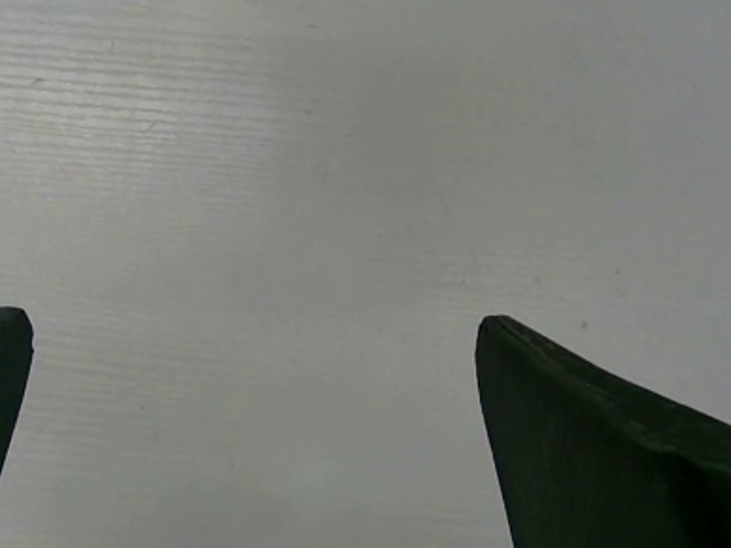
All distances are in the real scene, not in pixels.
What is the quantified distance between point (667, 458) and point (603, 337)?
231mm

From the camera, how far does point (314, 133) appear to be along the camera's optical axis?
0.932ft

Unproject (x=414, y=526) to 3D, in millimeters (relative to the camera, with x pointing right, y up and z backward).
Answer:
(18, -94, -284)

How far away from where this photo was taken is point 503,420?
137mm

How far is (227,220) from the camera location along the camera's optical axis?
274mm

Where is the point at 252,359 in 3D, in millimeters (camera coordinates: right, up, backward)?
(-42, -32, -274)

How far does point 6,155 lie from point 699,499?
25.3 cm

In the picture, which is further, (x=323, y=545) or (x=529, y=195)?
(x=529, y=195)

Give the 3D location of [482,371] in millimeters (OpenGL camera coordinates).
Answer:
(22, -19, -149)

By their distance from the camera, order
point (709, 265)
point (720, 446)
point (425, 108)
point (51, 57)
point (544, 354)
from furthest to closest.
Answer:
point (709, 265) → point (425, 108) → point (51, 57) → point (544, 354) → point (720, 446)

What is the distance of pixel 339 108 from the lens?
287 millimetres

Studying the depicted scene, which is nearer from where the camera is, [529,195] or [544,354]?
[544,354]

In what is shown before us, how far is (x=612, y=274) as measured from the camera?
30.8 centimetres

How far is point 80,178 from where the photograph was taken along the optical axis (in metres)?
0.263

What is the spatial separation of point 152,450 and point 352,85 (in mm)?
158

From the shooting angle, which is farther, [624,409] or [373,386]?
[373,386]

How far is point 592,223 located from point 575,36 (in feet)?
0.255

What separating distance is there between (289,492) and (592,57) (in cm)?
21.2

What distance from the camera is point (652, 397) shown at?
10.5cm

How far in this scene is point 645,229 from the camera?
1.026 ft

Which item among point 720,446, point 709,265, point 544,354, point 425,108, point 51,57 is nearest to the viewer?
point 720,446

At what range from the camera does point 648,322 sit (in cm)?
31.0

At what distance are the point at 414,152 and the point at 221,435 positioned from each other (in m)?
0.131
